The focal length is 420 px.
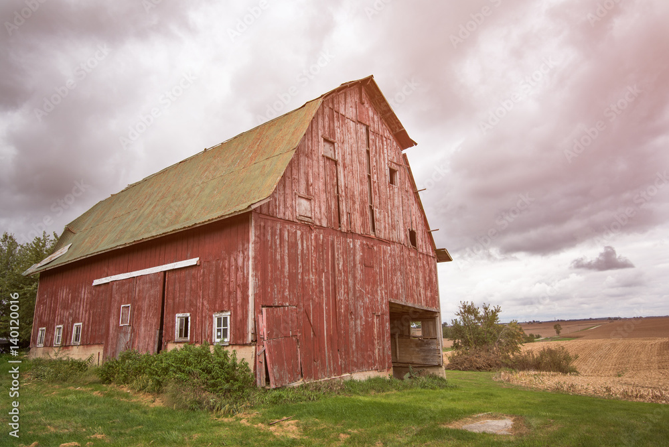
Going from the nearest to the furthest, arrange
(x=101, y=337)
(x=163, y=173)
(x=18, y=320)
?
(x=101, y=337), (x=163, y=173), (x=18, y=320)

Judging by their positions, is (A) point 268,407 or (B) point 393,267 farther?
(B) point 393,267

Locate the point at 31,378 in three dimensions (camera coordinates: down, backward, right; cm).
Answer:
(577, -1580, -1129)

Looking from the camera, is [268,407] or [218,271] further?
[218,271]

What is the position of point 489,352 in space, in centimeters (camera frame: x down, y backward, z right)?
(913, -2997, 1098)

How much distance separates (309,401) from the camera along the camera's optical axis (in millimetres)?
10864

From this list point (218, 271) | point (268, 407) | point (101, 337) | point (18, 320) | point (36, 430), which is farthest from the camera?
point (18, 320)

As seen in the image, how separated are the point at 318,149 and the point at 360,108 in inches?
158

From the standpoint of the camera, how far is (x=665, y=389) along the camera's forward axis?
17.8m

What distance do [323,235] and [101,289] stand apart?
33.2 ft

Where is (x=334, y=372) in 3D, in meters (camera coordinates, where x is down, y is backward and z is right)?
(4.77, -13.56, 0.00)

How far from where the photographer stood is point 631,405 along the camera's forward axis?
44.3 ft

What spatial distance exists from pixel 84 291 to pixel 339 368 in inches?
487

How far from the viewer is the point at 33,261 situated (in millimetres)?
29624

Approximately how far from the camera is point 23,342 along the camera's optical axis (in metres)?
28.6

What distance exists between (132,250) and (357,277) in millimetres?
8872

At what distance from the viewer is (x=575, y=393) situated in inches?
663

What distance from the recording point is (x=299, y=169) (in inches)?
569

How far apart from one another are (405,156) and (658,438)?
48.2 feet

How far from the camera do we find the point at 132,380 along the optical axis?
1327cm

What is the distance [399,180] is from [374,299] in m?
6.21

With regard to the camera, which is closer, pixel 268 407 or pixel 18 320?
pixel 268 407

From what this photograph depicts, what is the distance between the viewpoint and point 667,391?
1707 cm
